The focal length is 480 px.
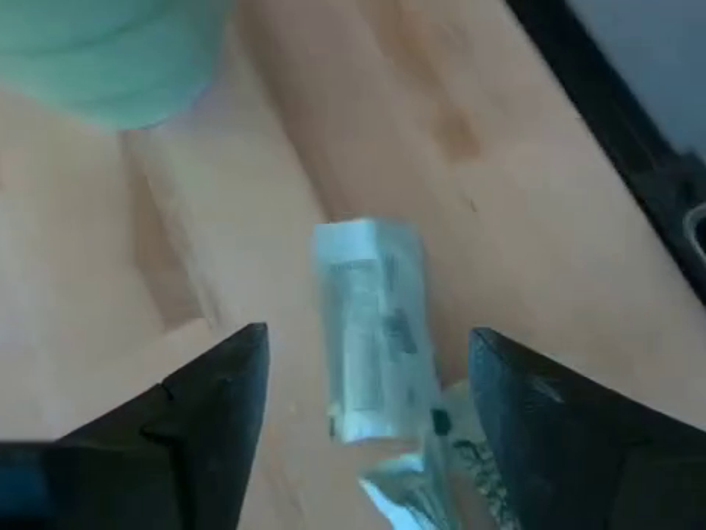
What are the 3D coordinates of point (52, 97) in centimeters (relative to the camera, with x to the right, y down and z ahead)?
(-8.0, -4.4, 12.3)

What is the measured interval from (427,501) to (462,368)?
0.038m

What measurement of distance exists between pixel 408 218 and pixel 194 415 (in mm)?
101

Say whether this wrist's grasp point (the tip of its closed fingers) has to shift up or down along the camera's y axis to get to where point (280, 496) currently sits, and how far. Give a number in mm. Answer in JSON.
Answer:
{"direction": "down", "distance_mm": 42}

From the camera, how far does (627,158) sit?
0.162 metres

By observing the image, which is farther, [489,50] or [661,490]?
[489,50]

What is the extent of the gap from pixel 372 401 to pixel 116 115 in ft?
0.365

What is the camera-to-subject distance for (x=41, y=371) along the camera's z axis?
5.17 inches

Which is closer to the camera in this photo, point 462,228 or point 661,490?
point 661,490

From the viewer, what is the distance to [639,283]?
15.0 centimetres

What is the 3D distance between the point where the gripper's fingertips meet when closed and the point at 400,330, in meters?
0.030

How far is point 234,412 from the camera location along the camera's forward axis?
0.268ft

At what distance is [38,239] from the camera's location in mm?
142

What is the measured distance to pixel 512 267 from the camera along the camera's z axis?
0.489 ft

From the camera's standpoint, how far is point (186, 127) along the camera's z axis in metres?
0.156

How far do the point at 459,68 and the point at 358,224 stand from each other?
0.070 metres

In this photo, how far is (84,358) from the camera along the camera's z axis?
133mm

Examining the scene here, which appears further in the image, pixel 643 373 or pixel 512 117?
pixel 512 117

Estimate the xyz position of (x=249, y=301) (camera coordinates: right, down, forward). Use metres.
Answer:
(-0.031, 0.011, 0.140)

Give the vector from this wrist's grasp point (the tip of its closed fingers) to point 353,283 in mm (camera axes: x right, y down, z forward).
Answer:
(-5, -15, 32)

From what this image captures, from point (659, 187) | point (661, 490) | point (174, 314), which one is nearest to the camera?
point (661, 490)

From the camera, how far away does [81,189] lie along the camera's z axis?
0.148 m

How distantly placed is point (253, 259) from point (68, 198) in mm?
63

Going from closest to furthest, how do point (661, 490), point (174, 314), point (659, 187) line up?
point (661, 490)
point (174, 314)
point (659, 187)

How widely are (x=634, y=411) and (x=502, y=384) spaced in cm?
2.8

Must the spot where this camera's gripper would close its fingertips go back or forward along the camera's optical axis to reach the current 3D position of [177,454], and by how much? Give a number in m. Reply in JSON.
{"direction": "back", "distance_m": 0.050}

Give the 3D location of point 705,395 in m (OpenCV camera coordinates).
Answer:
(0.102, 0.038, 0.141)
